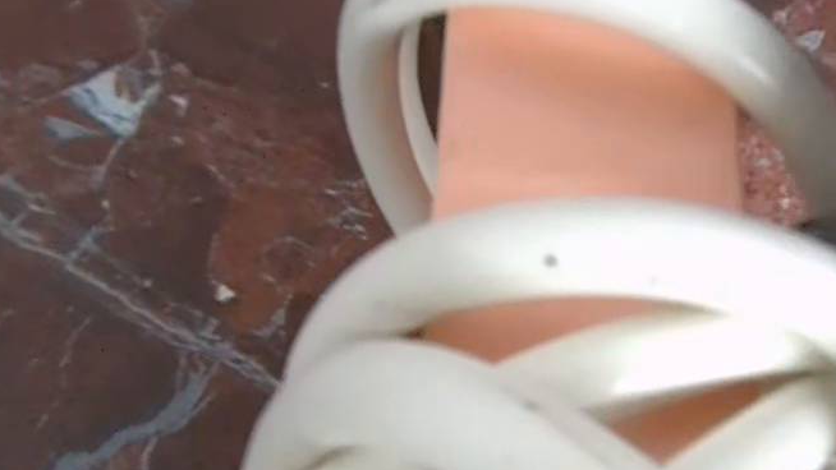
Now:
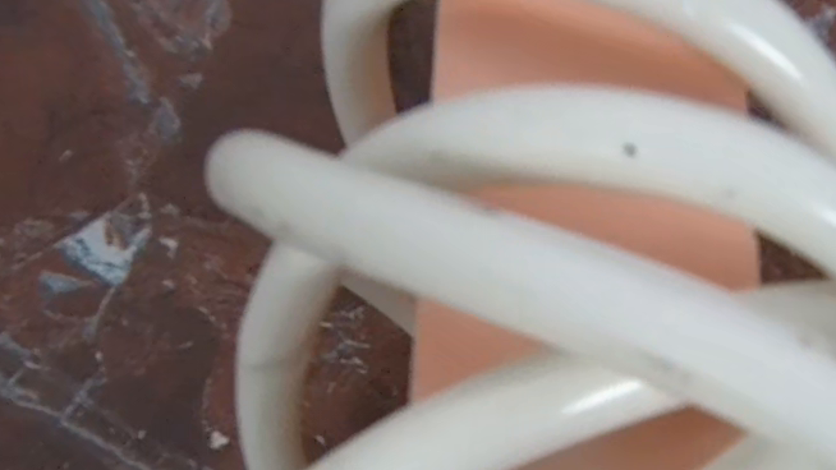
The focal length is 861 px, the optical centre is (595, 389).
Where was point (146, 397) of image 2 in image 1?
[153, 248]
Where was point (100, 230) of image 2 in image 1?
[109, 82]
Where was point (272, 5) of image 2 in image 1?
out of view
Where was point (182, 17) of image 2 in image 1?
out of view
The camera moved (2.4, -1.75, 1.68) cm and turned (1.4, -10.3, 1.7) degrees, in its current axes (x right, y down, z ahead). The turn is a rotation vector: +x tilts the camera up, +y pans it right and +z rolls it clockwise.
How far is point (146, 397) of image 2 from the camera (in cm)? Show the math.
In image 1: (153, 248)
Lens distortion: small, but non-square pixels can throw off triangulation
Depth ≈ 13.4 cm
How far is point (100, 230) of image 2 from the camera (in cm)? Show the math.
In image 1: (109, 82)
Lens distortion: small, but non-square pixels can throw off triangulation
Depth ≈ 13.4 cm
